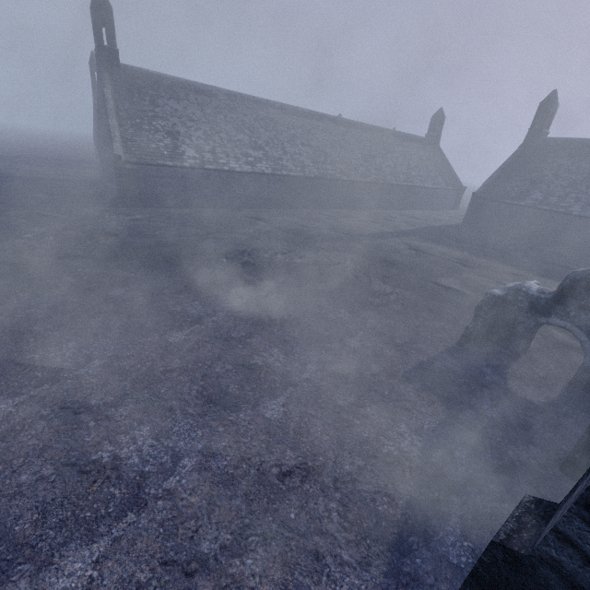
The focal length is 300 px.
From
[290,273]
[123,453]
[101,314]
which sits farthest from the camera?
[290,273]

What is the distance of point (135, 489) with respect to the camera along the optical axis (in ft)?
13.7

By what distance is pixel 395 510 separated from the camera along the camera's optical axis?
4.32 metres

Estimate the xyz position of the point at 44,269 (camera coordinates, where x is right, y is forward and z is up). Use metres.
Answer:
(-8.54, 10.07, 0.87)

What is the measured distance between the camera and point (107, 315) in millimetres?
8000

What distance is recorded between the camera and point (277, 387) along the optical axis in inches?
248

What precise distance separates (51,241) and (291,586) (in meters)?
15.0

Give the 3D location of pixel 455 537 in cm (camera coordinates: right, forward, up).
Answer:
(223, 409, -337)

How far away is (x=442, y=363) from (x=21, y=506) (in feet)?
28.0

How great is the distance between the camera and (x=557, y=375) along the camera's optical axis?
7.95 m

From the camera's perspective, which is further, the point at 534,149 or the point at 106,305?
the point at 534,149

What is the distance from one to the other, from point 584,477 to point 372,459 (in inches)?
140

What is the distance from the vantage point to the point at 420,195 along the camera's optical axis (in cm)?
3828

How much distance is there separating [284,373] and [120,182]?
19.2m

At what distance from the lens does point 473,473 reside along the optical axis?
5.02 meters

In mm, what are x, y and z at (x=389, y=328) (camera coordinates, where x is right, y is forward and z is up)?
(2945, 9195, -1049)

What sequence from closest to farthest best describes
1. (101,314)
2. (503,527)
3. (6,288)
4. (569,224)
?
(503,527)
(101,314)
(6,288)
(569,224)

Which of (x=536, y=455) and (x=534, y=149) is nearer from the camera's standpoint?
(x=536, y=455)

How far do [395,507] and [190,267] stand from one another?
33.5 feet

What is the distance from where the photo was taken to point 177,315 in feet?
27.6

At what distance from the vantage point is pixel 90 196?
2177 centimetres

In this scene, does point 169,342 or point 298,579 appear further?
point 169,342

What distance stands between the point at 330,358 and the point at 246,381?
2.25 m
